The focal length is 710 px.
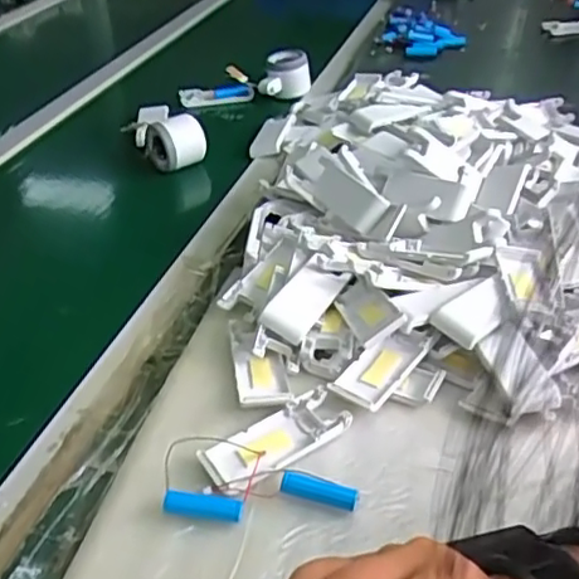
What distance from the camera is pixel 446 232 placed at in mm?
640

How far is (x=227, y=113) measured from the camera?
0.98 metres

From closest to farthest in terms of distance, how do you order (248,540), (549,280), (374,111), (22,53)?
(248,540)
(549,280)
(374,111)
(22,53)

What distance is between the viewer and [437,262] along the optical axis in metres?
0.59

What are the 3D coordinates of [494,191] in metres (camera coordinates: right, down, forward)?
(0.201, -0.096, 0.700)

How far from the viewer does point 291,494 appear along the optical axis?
1.526 ft

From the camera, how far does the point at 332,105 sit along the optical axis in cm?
92.6

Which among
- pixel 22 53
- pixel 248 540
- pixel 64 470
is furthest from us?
pixel 22 53

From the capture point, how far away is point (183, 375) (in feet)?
1.81

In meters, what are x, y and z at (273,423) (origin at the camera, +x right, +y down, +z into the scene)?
(-0.011, 0.095, 0.504)

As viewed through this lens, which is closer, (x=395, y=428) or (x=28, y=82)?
(x=395, y=428)

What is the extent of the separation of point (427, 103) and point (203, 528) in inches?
24.48

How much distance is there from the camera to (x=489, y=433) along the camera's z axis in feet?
1.61

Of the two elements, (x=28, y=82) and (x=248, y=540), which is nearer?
(x=248, y=540)

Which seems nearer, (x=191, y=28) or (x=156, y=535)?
(x=156, y=535)

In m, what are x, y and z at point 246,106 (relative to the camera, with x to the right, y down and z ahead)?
(-0.060, -0.255, 0.994)

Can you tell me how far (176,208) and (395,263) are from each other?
13.99 inches

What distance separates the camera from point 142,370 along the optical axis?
56.2 centimetres

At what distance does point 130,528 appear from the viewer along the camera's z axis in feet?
1.50

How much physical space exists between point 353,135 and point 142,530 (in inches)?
21.42

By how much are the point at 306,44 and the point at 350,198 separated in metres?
1.38

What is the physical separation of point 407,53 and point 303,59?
257mm

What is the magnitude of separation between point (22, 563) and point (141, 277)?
1.610ft
